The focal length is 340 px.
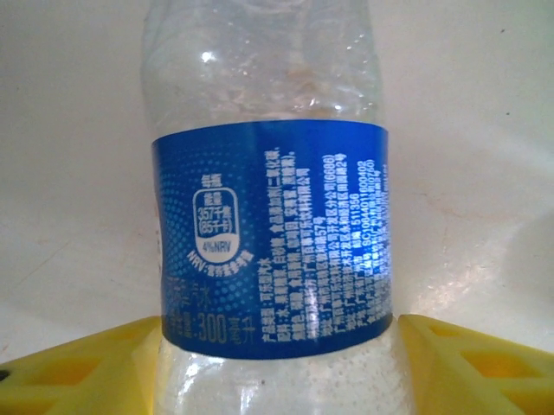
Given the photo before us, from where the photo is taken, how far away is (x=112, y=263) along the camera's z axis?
0.12m

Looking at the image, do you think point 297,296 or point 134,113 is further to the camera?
point 134,113

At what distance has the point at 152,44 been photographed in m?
0.11

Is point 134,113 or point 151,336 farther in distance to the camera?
point 134,113

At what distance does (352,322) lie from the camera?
6.5cm

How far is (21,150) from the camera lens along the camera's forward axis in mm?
119

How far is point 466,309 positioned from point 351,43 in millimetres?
95

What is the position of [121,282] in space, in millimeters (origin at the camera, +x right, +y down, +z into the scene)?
(-56, 27, 122)

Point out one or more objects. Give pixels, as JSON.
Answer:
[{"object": "clear blue-labelled bottle", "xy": [273, 251]}]

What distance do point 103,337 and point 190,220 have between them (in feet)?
0.13

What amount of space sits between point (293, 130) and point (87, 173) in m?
0.09

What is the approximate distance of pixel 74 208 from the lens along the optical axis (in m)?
0.12

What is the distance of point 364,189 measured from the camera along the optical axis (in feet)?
0.22

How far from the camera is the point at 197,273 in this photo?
6.3cm

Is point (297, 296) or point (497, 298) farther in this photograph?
point (497, 298)

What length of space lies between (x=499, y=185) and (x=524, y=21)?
0.165ft

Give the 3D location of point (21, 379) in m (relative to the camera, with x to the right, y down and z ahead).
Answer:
(-0.047, 0.032, 0.062)

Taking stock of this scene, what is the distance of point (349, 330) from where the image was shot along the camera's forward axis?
6.4 centimetres
